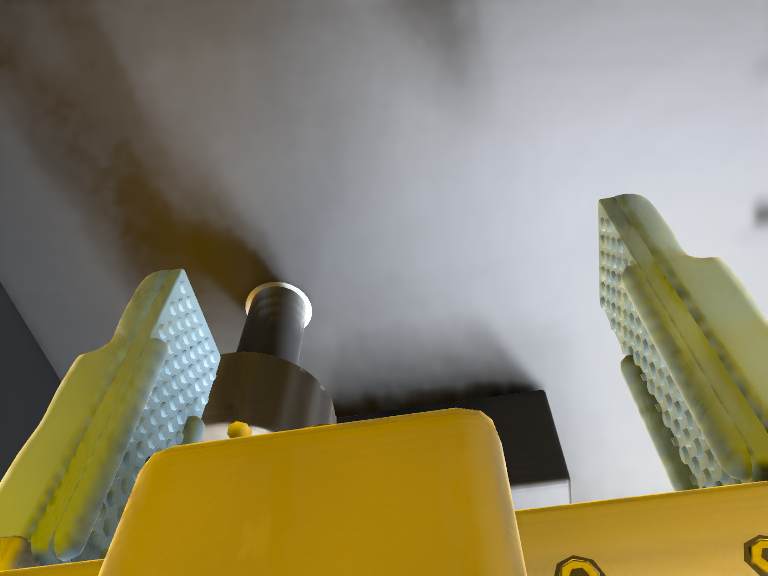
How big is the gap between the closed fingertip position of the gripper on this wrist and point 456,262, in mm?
94

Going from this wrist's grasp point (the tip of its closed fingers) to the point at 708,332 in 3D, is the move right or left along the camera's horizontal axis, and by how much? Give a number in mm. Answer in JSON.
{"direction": "right", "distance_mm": 48}

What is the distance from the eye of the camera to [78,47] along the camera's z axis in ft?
0.676

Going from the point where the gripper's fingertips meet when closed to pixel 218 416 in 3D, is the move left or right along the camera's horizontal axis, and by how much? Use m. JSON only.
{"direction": "left", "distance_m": 0.046}

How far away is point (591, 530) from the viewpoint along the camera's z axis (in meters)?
0.068

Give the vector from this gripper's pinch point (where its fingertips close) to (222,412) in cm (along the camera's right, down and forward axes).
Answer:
(-4.5, 3.4, 1.8)

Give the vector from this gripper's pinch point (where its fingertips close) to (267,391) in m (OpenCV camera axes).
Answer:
(-0.035, 0.030, 0.028)

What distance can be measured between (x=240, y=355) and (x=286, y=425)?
0.029 meters

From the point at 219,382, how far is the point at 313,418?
2.8 centimetres

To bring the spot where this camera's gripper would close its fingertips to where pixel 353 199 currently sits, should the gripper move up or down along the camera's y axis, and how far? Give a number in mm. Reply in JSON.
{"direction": "up", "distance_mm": 30}

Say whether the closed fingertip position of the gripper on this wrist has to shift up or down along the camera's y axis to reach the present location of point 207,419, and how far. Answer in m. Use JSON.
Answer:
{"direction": "down", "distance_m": 0.036}

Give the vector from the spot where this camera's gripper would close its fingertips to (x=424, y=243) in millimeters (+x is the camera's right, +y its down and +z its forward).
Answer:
(12, -15, 85)

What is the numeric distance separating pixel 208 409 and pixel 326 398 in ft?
0.129

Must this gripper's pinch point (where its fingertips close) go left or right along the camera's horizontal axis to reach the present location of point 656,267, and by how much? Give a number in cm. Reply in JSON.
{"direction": "right", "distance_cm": 4.7}

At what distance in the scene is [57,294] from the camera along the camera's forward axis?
0.257m

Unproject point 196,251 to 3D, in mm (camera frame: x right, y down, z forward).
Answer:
(-69, -14, 246)

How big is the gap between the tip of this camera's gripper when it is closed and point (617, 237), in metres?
0.052

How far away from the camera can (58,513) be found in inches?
3.86

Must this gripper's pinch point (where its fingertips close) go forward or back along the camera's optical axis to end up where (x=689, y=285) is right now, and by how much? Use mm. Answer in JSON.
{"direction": "back", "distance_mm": 46}

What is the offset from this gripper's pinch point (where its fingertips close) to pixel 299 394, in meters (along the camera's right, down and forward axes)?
(-0.027, 0.032, 0.034)
